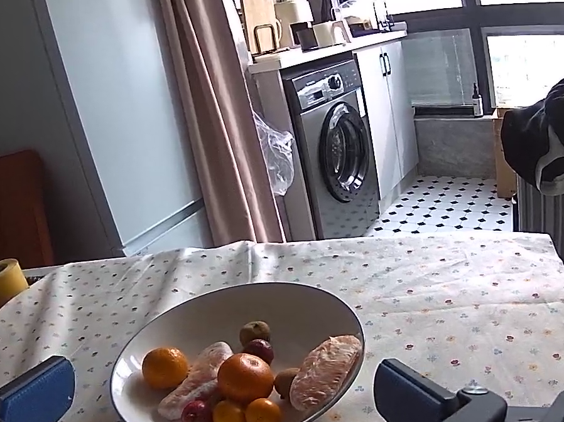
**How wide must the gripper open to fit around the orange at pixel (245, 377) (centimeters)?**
4.1 centimeters

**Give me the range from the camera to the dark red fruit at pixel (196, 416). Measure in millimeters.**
329 millimeters

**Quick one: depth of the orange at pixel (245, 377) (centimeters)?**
33.8 centimeters

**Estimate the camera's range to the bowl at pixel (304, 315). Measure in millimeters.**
413 millimeters

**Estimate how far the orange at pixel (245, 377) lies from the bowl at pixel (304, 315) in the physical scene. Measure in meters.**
0.101 meters

